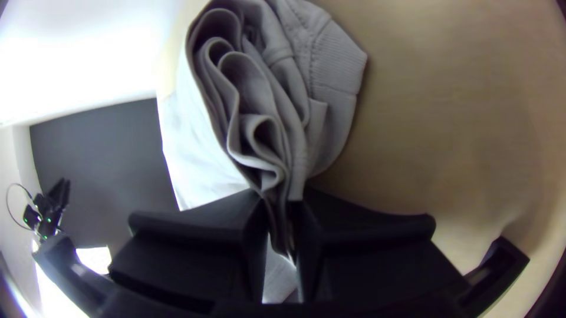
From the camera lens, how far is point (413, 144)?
63 mm

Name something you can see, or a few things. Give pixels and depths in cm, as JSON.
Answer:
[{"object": "t-shirt", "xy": [265, 106], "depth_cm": 8.8}]

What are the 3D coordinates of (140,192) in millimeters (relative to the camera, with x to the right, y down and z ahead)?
(-1349, 557, 1522)

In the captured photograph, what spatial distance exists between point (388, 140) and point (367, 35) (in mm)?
41

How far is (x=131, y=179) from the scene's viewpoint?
1464 millimetres

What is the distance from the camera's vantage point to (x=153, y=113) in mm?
1452

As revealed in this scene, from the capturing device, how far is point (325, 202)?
0.07 meters

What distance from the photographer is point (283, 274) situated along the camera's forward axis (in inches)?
4.56

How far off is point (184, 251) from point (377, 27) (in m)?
0.09

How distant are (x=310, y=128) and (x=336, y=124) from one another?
0.037 feet

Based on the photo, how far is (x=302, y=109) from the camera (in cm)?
8.6

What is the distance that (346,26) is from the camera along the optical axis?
7.0 cm

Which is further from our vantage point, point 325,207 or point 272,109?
point 272,109

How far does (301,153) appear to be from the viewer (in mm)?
83

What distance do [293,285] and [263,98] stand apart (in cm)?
12.7

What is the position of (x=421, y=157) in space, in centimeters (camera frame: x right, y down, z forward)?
(5.1, 0.8, 6.0)

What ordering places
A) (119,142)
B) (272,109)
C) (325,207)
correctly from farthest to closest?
(119,142) → (272,109) → (325,207)

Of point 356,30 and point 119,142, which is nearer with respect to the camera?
point 356,30
